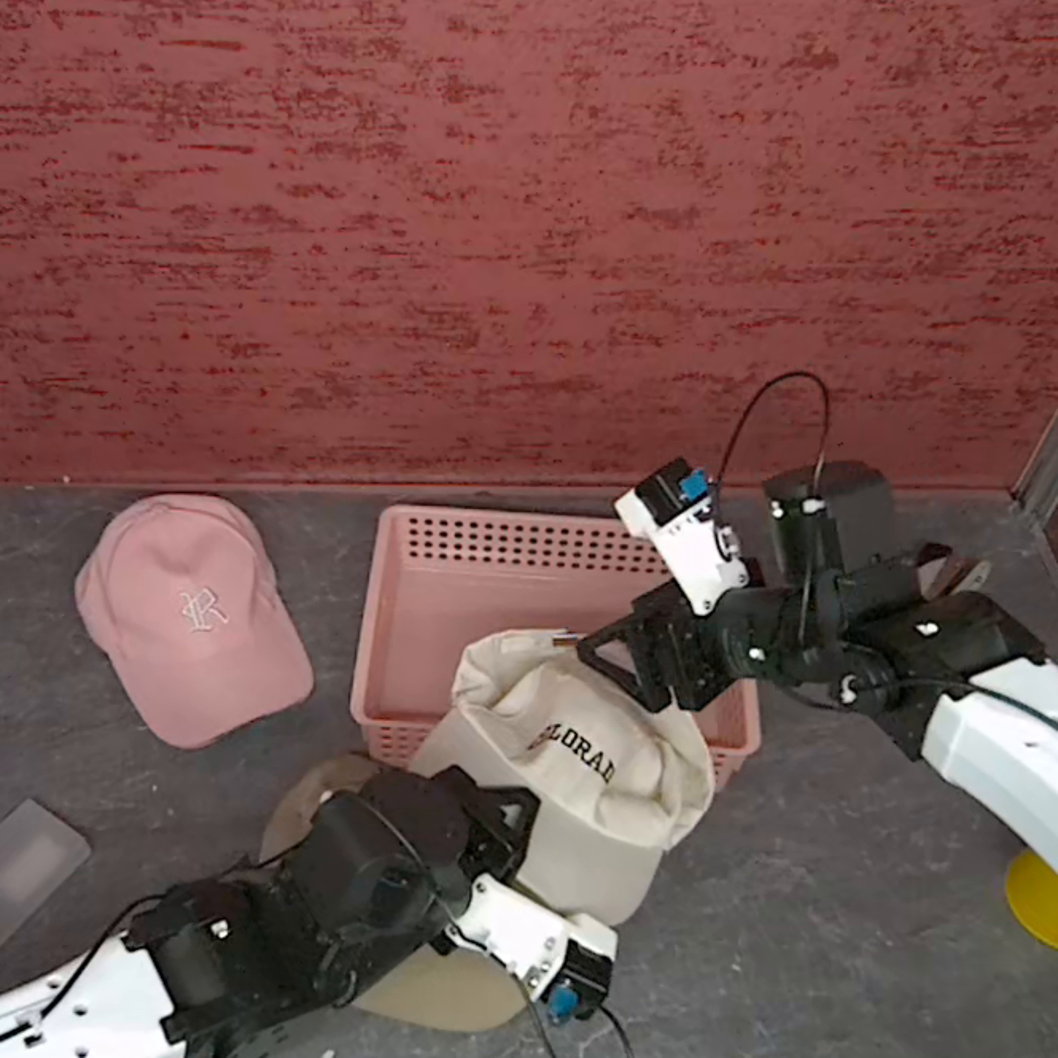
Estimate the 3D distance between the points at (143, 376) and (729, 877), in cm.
73.2
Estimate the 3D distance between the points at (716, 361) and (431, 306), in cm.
28.8
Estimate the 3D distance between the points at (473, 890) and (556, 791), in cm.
12.6
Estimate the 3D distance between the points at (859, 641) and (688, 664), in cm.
13.1
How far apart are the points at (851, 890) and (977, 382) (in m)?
0.546
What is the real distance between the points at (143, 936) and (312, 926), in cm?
7.8
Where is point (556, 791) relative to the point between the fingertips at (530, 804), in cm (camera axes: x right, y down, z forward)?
1.7, -0.7, 0.9
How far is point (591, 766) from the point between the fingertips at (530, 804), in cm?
5.4
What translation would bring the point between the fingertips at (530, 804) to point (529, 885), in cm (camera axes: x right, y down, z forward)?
-0.5, 3.9, -5.1
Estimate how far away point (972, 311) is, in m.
1.098
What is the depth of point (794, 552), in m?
0.646
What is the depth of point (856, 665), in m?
0.587
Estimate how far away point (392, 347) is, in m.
1.123
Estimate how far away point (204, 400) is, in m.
1.172
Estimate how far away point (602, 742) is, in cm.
78.0
